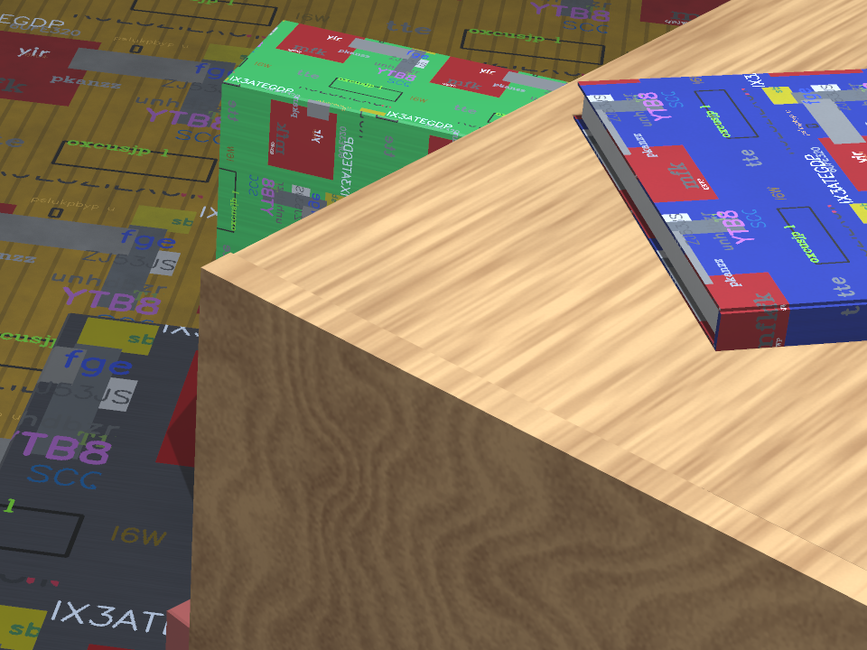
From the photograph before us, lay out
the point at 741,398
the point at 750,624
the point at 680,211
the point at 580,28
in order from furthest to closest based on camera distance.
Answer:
the point at 580,28
the point at 680,211
the point at 741,398
the point at 750,624

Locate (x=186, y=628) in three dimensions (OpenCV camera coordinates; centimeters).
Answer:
(-9.4, 11.5, 100.3)

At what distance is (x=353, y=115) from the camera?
101.6 centimetres

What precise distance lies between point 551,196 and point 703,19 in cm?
13.7

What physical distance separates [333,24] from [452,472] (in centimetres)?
241.5

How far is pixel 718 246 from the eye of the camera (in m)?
0.70

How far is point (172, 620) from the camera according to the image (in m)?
1.01

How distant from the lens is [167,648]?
3.339ft

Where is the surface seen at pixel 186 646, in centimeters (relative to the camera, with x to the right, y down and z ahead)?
(-9.4, 12.3, 100.7)

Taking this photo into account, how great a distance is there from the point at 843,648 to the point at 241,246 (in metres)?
0.51

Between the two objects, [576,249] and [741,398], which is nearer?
[741,398]

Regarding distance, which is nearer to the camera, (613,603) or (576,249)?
(613,603)

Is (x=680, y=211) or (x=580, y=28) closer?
(x=680, y=211)

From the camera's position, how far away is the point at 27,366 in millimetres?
2384

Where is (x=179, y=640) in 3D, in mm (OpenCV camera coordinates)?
(-97, 121, 1010)

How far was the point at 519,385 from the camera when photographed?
65.7 centimetres

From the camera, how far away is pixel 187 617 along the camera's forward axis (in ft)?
3.30

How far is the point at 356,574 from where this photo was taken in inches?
27.57

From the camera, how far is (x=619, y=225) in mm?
731

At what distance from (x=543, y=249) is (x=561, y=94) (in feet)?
0.31

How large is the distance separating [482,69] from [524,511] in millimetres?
430

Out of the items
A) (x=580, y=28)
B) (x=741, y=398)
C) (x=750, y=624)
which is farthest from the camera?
(x=580, y=28)

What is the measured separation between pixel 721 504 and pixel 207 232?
2021 millimetres
